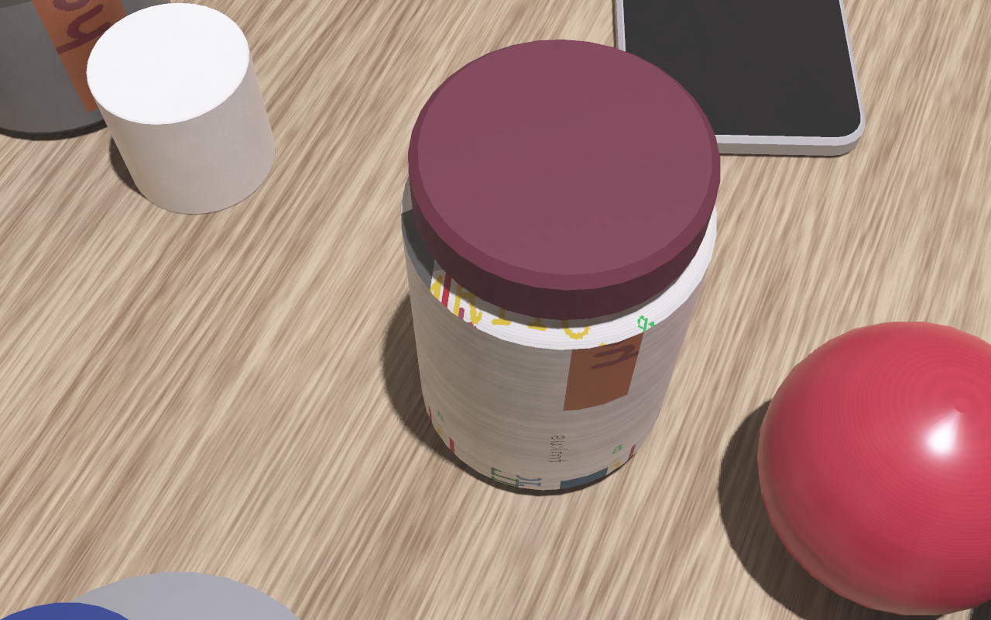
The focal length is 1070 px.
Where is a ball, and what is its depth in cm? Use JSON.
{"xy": [886, 466], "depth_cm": 21.8}
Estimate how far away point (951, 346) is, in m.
0.229
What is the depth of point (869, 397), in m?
0.224
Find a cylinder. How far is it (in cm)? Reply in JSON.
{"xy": [183, 106], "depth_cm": 28.7}
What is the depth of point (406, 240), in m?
0.217
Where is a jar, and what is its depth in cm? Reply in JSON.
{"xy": [555, 255], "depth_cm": 19.2}
